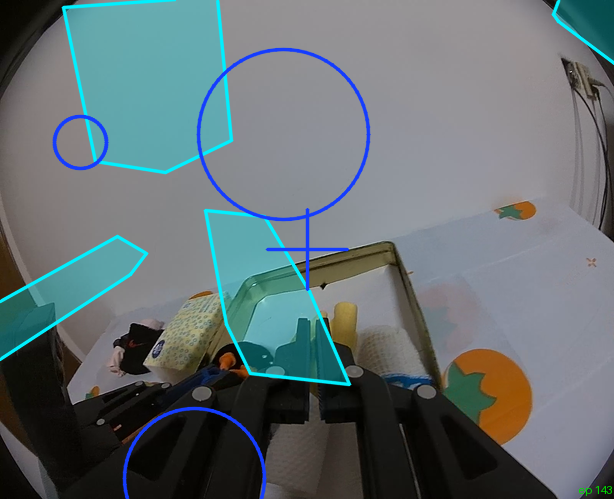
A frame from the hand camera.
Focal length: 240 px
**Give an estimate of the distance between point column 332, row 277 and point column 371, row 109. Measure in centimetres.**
About 23.1 centimeters

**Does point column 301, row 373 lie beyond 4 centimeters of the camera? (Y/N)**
Y

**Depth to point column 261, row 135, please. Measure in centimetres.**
About 28.7 centimeters

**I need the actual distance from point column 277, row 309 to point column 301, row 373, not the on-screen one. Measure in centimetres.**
About 22.3 centimeters

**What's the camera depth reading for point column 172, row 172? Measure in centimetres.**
About 32.1 centimeters

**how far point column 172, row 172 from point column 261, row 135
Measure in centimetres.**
About 16.5 centimeters

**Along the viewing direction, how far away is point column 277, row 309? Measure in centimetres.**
About 30.0 centimeters

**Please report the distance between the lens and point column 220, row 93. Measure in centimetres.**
About 24.8 centimeters

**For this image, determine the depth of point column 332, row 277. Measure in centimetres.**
About 30.1 centimeters

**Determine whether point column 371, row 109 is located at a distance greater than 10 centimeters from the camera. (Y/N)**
Y

